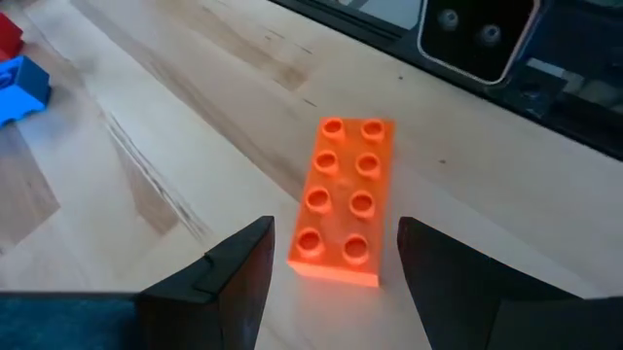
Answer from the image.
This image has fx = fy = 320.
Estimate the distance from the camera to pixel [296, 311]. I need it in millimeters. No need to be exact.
122 millimeters

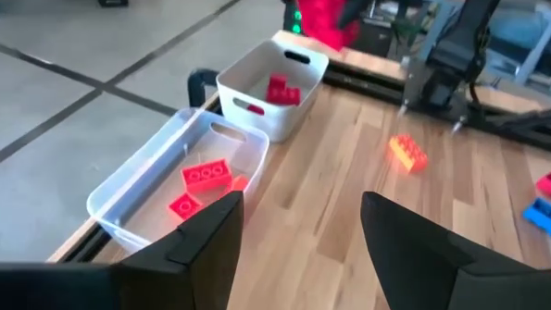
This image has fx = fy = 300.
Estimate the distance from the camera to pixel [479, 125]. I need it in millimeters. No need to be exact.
577 millimeters

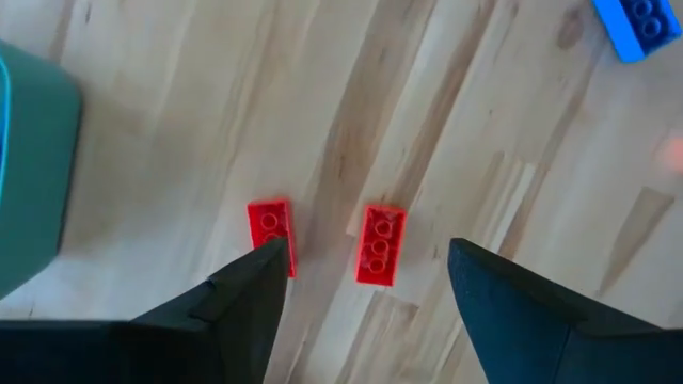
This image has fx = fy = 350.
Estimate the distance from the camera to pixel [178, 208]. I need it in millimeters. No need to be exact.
297 millimeters

